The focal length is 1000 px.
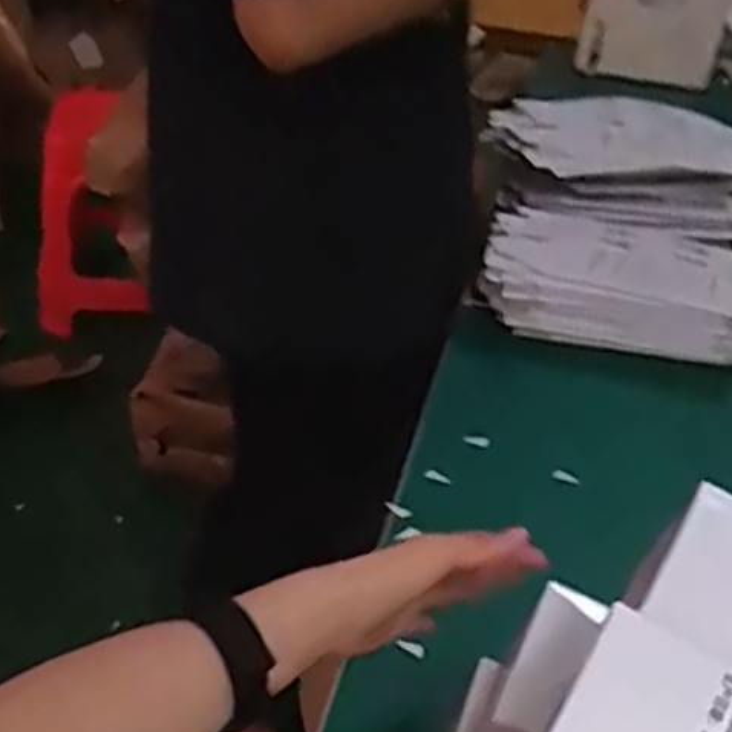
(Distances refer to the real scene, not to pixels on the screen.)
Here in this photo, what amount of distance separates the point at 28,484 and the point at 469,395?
1.102 m

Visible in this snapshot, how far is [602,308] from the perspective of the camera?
2.994ft

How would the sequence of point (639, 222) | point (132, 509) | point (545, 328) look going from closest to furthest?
point (545, 328) → point (639, 222) → point (132, 509)

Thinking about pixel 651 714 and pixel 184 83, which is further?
pixel 184 83

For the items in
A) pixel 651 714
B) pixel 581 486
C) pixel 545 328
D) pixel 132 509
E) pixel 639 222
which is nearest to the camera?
pixel 651 714

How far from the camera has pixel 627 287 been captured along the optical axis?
904mm

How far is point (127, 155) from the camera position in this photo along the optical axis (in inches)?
51.33

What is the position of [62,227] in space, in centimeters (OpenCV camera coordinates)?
(-62.6, -28.5, 203.5)

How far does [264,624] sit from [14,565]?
1.354 meters

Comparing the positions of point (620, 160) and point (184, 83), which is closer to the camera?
point (184, 83)

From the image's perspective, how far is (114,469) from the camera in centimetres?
178.7

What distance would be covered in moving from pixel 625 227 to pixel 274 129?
361 millimetres

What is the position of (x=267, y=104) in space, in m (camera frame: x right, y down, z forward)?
(-0.092, -0.239, 0.936)

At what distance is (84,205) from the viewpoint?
6.609 feet

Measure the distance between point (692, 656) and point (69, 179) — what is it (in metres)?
1.808

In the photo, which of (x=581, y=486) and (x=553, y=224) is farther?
(x=553, y=224)

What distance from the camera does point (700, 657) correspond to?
32.2 centimetres

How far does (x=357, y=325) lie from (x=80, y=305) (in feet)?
3.551

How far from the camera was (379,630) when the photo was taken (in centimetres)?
51.8

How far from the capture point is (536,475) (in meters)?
0.838

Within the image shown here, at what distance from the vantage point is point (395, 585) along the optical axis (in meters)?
0.488

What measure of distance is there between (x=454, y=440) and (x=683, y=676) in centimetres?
52.7

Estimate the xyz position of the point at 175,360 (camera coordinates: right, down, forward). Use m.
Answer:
(-0.301, -0.008, 1.558)
